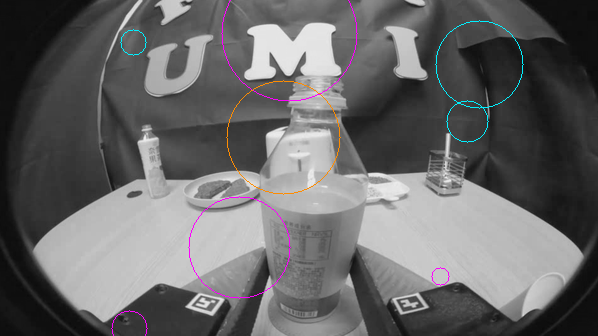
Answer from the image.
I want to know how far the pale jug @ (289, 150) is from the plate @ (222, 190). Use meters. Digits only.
0.397
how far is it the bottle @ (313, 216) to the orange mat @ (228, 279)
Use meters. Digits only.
0.067
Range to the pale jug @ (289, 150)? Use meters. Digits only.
0.094
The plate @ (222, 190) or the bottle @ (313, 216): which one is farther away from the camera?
plate
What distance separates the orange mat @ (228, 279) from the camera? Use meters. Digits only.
0.091
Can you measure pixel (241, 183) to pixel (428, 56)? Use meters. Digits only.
0.887
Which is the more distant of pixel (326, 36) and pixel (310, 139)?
pixel (326, 36)
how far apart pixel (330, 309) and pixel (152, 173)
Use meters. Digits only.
0.485
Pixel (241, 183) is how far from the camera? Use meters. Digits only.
0.468
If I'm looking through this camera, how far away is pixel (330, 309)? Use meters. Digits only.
0.113
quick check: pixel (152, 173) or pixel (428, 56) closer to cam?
pixel (152, 173)
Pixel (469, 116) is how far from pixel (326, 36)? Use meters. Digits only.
0.728
